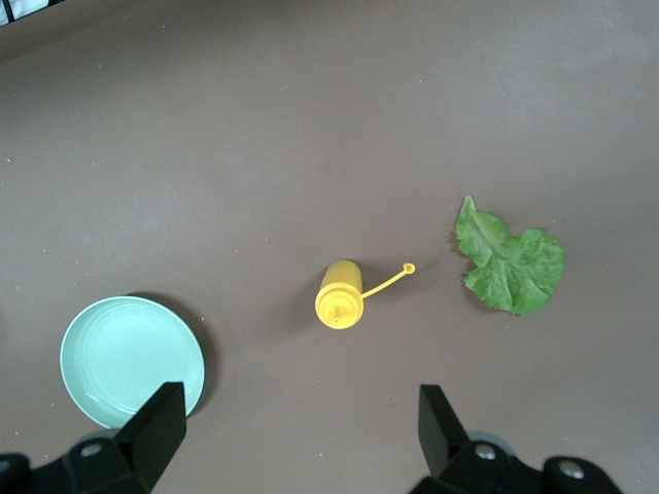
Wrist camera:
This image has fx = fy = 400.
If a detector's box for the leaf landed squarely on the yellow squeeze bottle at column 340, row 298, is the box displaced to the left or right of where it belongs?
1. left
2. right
1.
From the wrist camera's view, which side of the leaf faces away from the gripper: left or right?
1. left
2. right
2.
